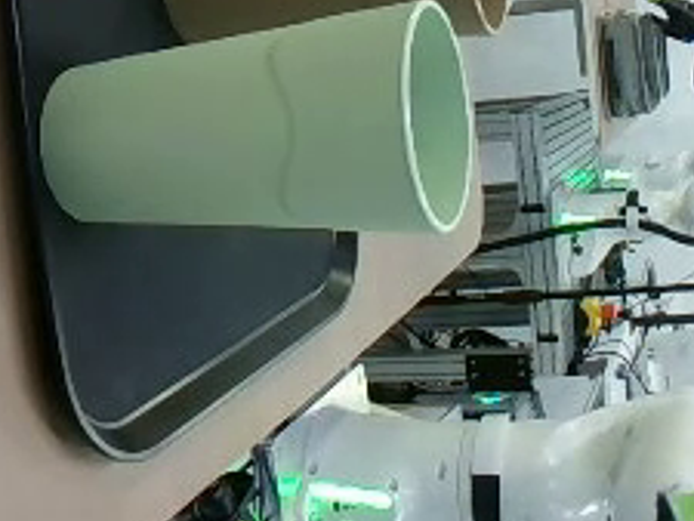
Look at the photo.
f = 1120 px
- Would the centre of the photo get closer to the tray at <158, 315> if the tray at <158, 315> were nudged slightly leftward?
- no
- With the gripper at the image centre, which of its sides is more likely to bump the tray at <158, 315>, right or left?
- left
